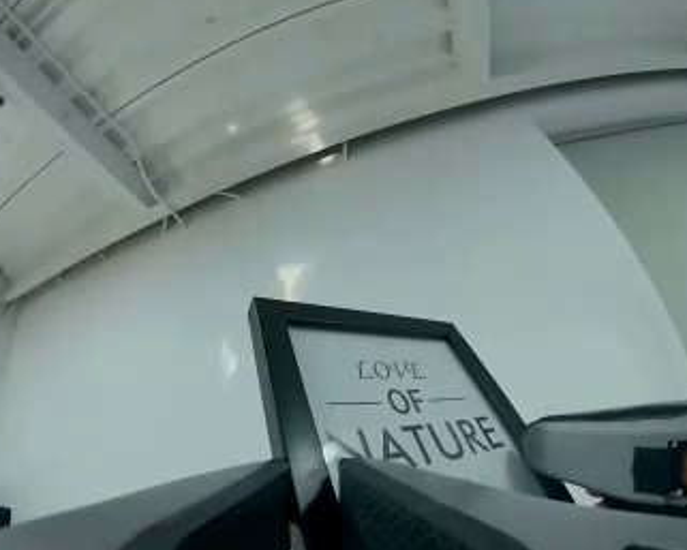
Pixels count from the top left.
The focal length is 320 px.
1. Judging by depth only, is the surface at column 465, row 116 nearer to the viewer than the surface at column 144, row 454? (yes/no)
No.
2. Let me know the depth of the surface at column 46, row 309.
1.78 meters.
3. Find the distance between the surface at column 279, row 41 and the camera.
1.65 meters.
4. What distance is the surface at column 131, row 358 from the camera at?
1.40 meters.
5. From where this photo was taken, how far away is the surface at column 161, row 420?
1.21 meters.
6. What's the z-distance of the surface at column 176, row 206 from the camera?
1.74 meters.
